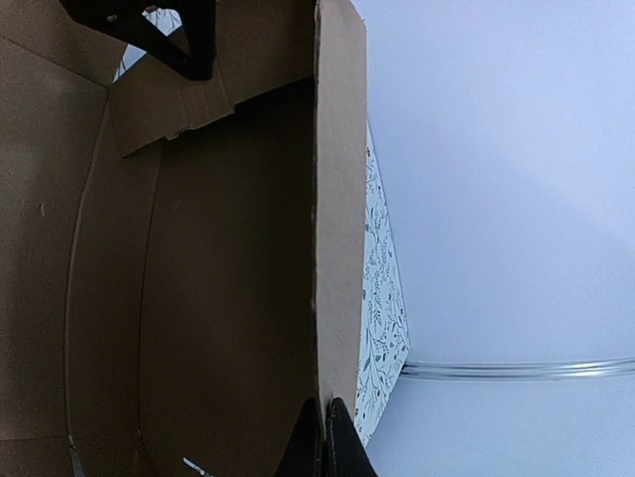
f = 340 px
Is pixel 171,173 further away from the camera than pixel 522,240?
no

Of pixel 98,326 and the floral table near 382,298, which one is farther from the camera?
the floral table near 382,298

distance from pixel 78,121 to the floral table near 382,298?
23.3 inches

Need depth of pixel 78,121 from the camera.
7.0 inches

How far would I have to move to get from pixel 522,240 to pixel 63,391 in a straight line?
28.7 inches

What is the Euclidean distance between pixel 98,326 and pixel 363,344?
17.9 inches

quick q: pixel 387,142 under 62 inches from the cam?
yes

